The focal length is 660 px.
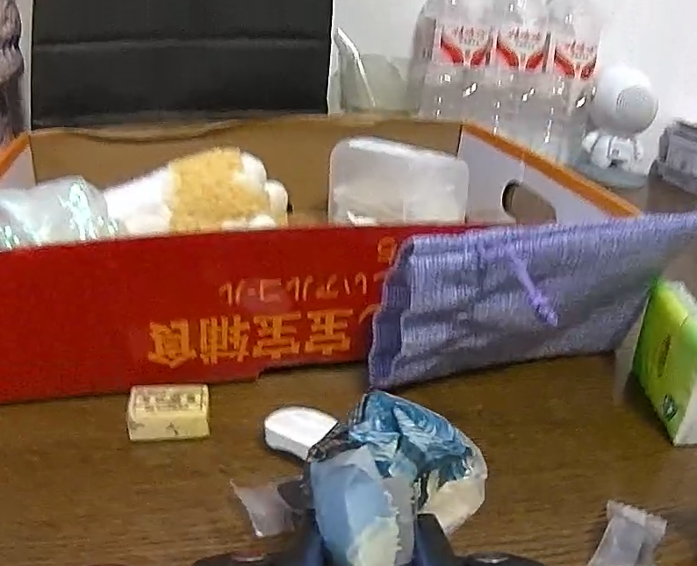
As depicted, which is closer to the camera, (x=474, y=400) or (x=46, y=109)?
(x=474, y=400)

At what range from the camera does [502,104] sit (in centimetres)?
64.8

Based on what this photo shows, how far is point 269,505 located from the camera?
20.7 centimetres

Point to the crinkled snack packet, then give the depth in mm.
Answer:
(384, 480), 137 mm

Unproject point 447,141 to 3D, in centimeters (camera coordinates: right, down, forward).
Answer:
(7.4, -10.9, 49.2)

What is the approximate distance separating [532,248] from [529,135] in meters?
0.479

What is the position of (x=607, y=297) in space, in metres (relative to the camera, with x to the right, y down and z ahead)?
(0.114, 0.005, 0.274)

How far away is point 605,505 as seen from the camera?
0.708 feet

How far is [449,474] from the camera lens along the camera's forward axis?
153 mm

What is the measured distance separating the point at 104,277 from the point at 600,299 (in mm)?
205

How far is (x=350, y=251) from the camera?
0.845ft

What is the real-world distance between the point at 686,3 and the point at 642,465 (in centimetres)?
67.4

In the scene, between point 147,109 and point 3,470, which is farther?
point 147,109

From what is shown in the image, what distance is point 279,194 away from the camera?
1.180 ft

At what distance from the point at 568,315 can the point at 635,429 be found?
5.8 centimetres

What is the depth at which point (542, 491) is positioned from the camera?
22.2 centimetres

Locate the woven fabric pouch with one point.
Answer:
(516, 304)

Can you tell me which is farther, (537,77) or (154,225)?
(537,77)

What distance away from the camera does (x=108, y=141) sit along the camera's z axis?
42.4 cm

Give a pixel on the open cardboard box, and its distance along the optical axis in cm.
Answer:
(165, 313), 24.7 cm
